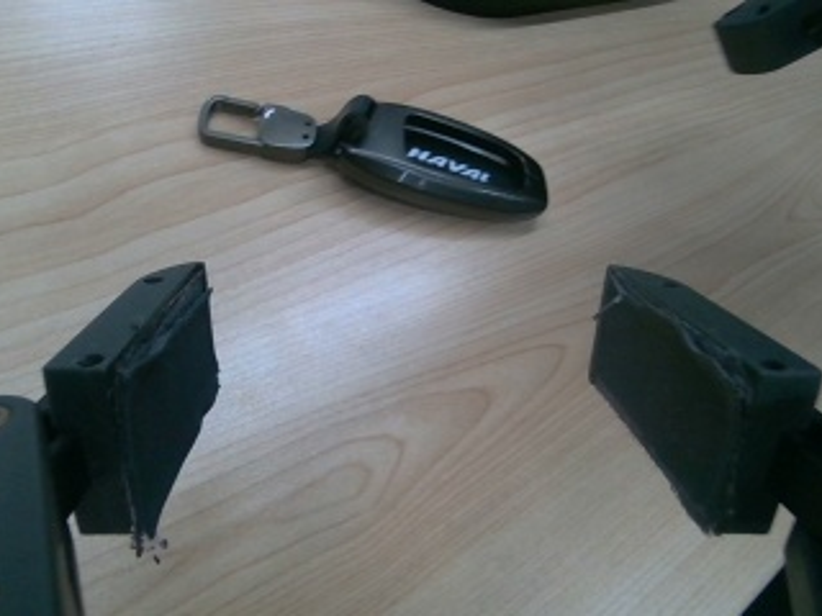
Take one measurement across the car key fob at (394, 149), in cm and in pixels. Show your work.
Actual size ≈ 13.3 cm
Edge pixels: (216, 98), (546, 194)
Size in the image = sqrt((546 - 216)^2 + (194 - 98)^2) = 344 px
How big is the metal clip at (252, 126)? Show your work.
Actual size ≈ 4.3 cm
Edge pixels: (202, 116), (312, 140)
Size in the image = sqrt((312 - 202)^2 + (140 - 116)^2) = 113 px
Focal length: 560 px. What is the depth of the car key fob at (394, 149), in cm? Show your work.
Distance from the camera = focal length * actual size / size in the image = 560 * 13.3 / 344 = 21.7 cm
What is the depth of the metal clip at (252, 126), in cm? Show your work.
Distance from the camera = focal length * actual size / size in the image = 560 * 4.3 / 113 = 21.3 cm
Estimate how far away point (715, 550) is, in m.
0.186
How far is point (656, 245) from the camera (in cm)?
24.9
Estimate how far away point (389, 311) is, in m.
0.192
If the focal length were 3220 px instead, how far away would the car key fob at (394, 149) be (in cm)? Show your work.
Distance from the camera = focal length * actual size / size in the image = 3220 * 13.3 / 344 = 124.5 cm
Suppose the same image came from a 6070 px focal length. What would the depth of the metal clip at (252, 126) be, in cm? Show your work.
Distance from the camera = focal length * actual size / size in the image = 6070 * 4.3 / 113 = 231.0 cm
